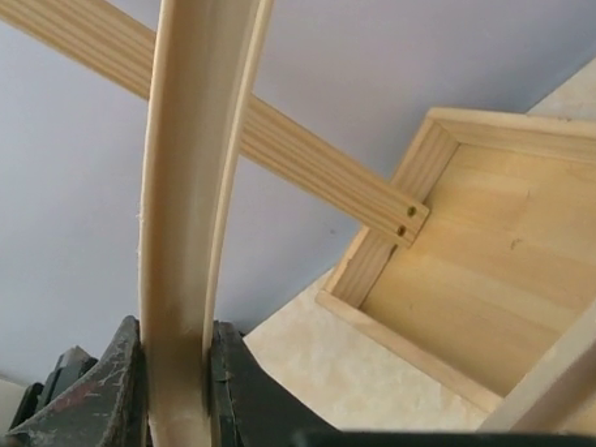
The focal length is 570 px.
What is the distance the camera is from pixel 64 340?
29.12 inches

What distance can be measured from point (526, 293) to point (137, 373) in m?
0.459

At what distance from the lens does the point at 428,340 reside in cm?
54.5

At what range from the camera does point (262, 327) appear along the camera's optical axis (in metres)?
0.722

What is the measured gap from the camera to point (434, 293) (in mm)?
565

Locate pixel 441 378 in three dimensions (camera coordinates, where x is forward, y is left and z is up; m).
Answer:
(0.464, -0.111, -0.123)

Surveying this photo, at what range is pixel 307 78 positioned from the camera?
57.3cm

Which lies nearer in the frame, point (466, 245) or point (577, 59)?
point (466, 245)

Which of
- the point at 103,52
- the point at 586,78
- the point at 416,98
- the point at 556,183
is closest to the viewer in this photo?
the point at 103,52

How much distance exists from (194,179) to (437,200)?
53.7cm

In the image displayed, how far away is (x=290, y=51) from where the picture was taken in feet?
1.804

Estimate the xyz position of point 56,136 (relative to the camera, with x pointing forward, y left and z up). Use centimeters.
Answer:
(54.5, 24.4, 8.9)

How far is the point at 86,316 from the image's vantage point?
2.359 feet

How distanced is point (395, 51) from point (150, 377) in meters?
0.530

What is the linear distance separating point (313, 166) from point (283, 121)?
2.05 inches

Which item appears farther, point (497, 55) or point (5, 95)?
point (497, 55)

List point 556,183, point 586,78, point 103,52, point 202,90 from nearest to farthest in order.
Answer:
1. point 202,90
2. point 103,52
3. point 556,183
4. point 586,78

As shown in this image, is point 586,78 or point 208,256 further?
point 586,78

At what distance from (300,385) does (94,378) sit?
0.561m

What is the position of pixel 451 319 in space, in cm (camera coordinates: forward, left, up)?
(53.8, -13.7, -8.9)

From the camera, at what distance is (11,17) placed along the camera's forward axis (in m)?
0.361

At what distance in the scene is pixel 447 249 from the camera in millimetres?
578

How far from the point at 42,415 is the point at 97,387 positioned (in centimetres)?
1.3
